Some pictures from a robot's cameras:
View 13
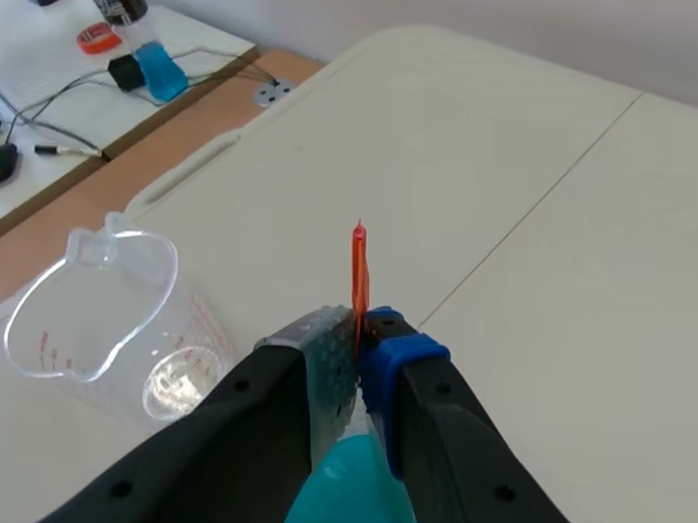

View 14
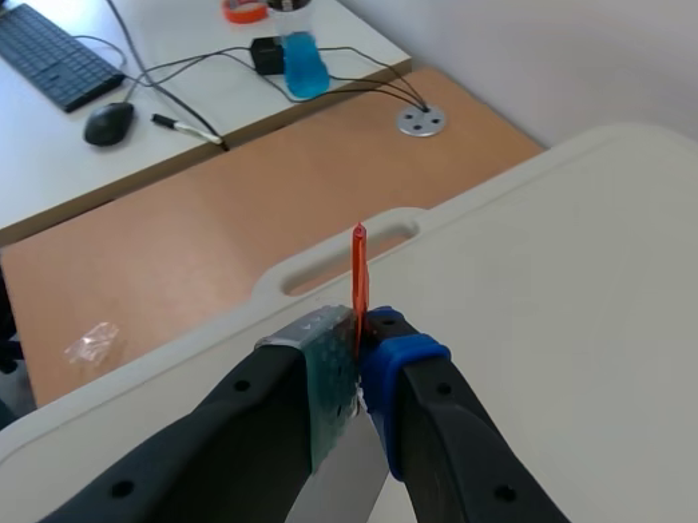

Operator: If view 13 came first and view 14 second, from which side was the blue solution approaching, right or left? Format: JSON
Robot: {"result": "left"}
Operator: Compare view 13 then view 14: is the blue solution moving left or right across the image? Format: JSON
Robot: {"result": "right"}
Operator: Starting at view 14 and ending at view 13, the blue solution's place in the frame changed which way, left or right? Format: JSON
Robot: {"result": "left"}
